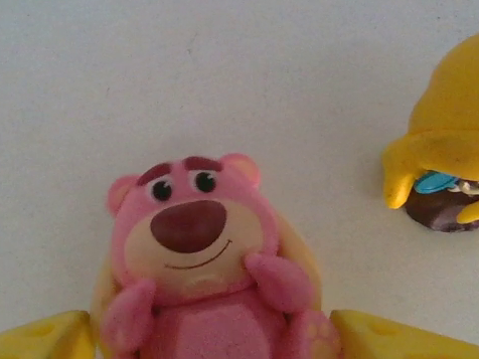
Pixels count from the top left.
Q1. Would shifting the yellow toy located at [474, 132] to the left, in the camera's view, reduce its clearance from the pink bear-faced plastic toy located at [207, 313]?
A: no
B: yes
A1. B

Q2. Would moving the pink bear-faced plastic toy located at [207, 313] rightward in the camera view bring it horizontally closer to the yellow toy located at [474, 132]?
A: no
B: yes
A2. B

